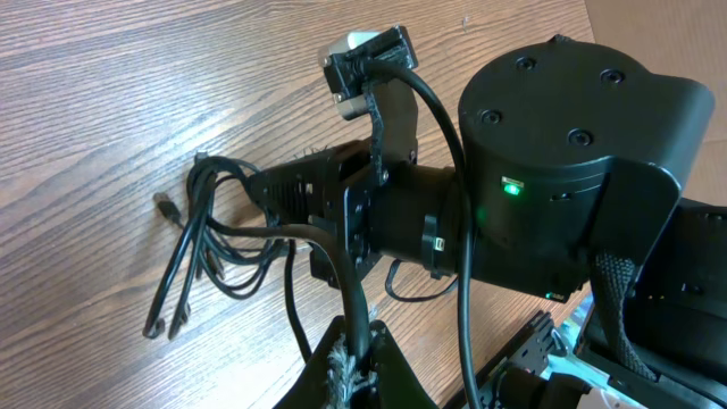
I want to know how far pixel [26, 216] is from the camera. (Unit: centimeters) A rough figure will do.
31
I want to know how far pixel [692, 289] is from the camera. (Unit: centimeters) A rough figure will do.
14
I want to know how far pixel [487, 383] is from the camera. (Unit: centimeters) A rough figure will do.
53
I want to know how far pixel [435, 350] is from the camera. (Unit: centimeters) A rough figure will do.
53
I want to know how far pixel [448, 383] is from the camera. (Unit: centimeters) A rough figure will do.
54
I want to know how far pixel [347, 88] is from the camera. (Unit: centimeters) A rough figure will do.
18
